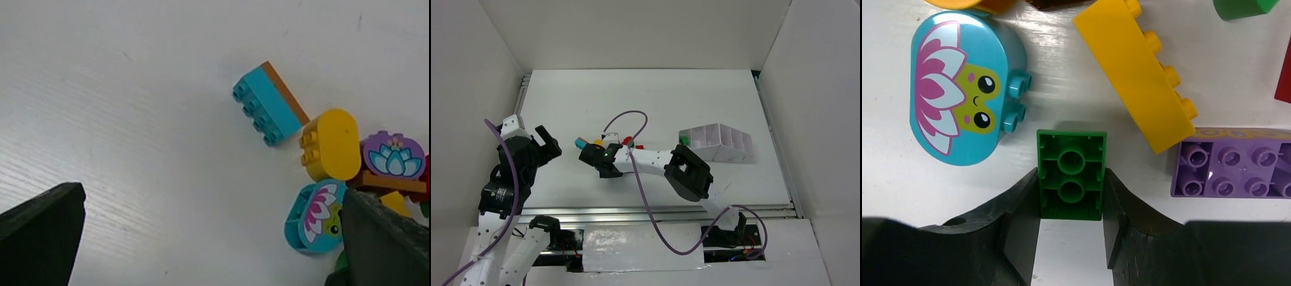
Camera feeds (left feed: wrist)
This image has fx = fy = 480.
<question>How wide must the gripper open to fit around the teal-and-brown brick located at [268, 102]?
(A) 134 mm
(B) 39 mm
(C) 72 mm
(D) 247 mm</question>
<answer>(B) 39 mm</answer>
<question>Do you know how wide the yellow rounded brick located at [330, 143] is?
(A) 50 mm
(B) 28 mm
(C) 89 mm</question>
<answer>(A) 50 mm</answer>
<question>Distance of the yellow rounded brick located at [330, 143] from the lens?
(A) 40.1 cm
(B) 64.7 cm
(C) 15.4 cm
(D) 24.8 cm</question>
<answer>(A) 40.1 cm</answer>
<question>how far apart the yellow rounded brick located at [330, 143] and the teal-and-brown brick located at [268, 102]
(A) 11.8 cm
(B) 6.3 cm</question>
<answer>(B) 6.3 cm</answer>
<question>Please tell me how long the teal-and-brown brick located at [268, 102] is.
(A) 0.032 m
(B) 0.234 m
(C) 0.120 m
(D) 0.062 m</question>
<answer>(D) 0.062 m</answer>
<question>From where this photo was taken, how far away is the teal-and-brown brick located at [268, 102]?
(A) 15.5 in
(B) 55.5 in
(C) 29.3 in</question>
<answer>(A) 15.5 in</answer>
